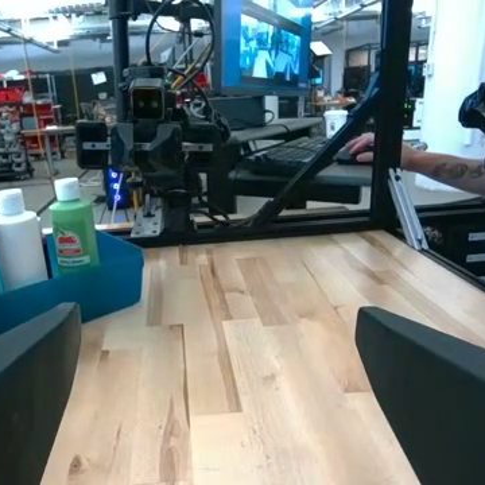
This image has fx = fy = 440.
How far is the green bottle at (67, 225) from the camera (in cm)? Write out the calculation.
Physical size ≈ 4.4 cm
Opposite edges: (53, 227), (93, 222)
Apparent size = √((93 - 53)² + (227 - 222)²) = 40 px
Depth = focal length · physical size / apparent size = 440 · 4.4 / 40 = 48.4 cm
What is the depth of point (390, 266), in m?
0.480
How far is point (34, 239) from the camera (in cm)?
46.3
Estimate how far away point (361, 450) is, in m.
0.267
